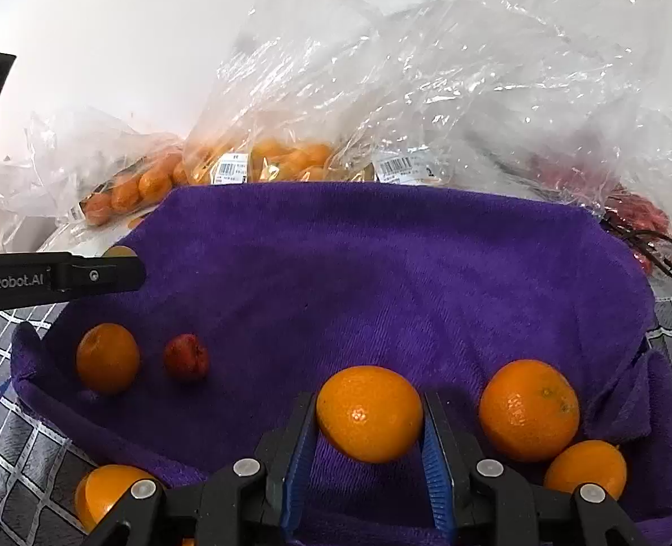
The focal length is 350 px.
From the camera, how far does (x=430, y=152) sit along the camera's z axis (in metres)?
0.24

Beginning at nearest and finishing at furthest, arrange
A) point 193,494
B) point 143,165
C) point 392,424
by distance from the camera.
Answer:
1. point 193,494
2. point 392,424
3. point 143,165

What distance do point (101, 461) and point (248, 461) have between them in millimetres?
96

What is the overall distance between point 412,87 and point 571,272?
17.5cm

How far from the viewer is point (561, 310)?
0.555ft

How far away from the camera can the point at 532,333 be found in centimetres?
16.1

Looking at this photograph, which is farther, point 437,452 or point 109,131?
point 109,131

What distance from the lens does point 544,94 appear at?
6.69 inches

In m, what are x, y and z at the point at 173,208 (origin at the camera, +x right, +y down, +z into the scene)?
(-0.133, -0.056, 0.261)

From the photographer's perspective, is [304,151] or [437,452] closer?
[437,452]

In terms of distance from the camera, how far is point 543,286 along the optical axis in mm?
187

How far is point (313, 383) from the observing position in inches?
6.15

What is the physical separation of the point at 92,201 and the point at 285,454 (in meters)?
0.38

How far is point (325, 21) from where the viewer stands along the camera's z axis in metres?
0.25

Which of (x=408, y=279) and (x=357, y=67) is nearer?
(x=408, y=279)

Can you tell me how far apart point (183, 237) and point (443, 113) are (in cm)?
21.1

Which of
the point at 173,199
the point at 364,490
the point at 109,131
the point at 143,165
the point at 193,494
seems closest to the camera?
the point at 193,494

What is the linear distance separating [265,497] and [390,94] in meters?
0.28

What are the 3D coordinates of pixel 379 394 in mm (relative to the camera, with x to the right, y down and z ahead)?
(13, 36, 98)

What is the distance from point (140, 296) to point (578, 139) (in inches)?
12.26

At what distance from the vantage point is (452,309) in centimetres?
18.1

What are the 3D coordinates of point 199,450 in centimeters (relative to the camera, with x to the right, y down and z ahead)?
(-6.4, 7.7, 13.3)

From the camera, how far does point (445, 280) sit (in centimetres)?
19.9
